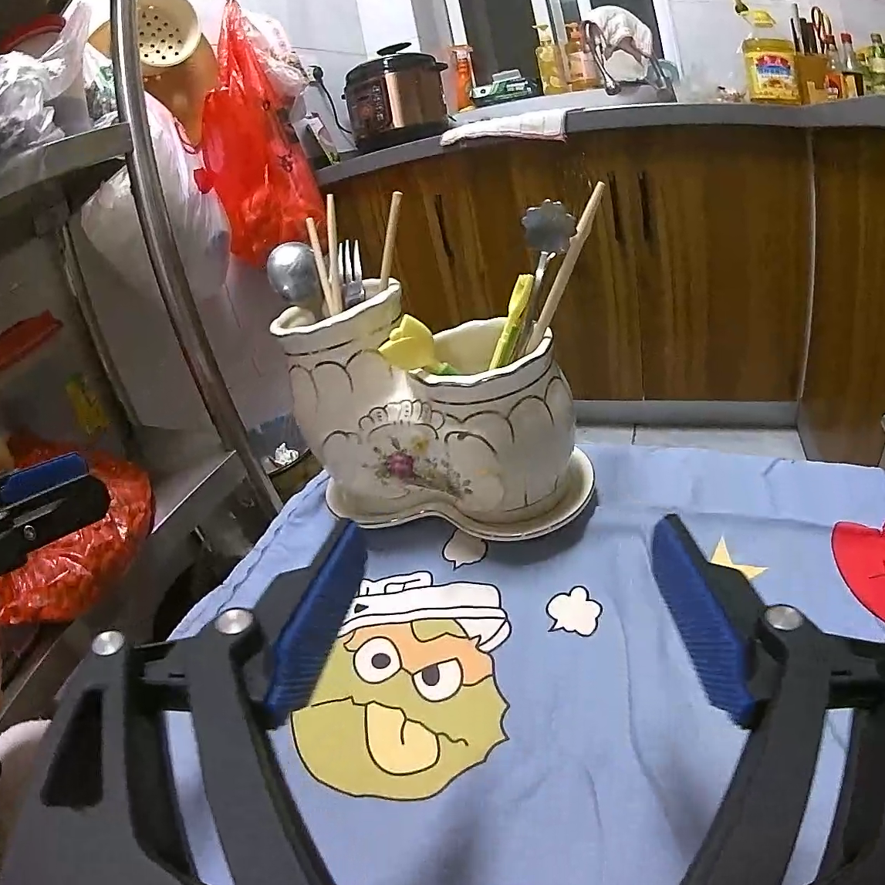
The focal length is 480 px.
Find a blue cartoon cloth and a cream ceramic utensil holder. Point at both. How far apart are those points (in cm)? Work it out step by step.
Blue cartoon cloth: at (508, 730), depth ≈ 17.9 cm
Cream ceramic utensil holder: at (481, 444), depth ≈ 23.5 cm
Difference across the image ≈ 12.9 cm
Depth difference = 23.5 − 17.9 = 5.6 cm
Total distance = √(difference across the image² + depth difference²) = √(12.9² + 5.6²) = 14.1 cm
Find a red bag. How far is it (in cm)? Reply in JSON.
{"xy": [259, 169], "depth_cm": 78.9}
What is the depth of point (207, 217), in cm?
65.1
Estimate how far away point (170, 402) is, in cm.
73.7
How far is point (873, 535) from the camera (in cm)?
21.4
